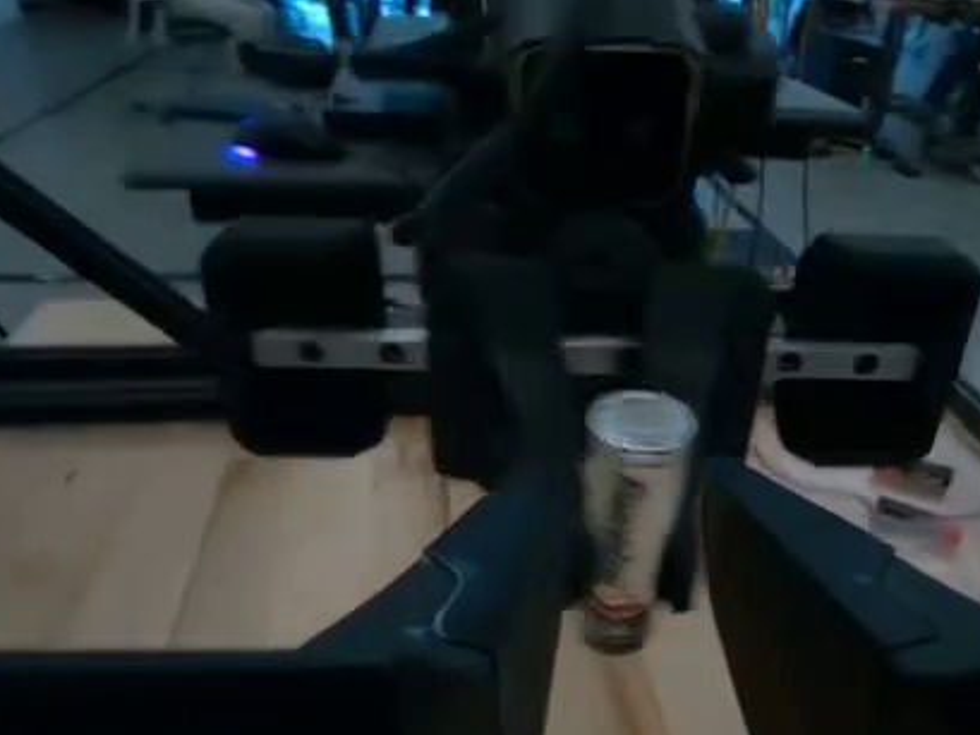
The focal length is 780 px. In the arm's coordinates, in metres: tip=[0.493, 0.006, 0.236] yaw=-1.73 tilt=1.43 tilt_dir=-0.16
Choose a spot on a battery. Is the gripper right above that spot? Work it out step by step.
Battery: at (638, 422)
Where the gripper would land: (627, 487)
Offset right in the picture ≈ 0.001 m
Offset up in the picture ≈ 0.006 m
Picture right, in the arm's axes = (cos(yaw), sin(yaw)) = (cos(-1.73), sin(-1.73)) = (-0.159, -0.987)
Picture up, in the arm's axes = (-sin(yaw), cos(yaw)) = (0.987, -0.159)
Move = offset right × picture right + offset up × picture up = 0.001 × (-0.159, -0.987) + 0.006 × (0.987, -0.159) = (0.006, -0.002) m
New position = tip + move = (0.493, 0.006) + (0.006, -0.002) = (0.499, 0.004) m
Length of the move = √(0.006² + (-0.002)²) = 0.006 m
Lined up (within 0.02 m)? 0.006 < 0.02, so yes
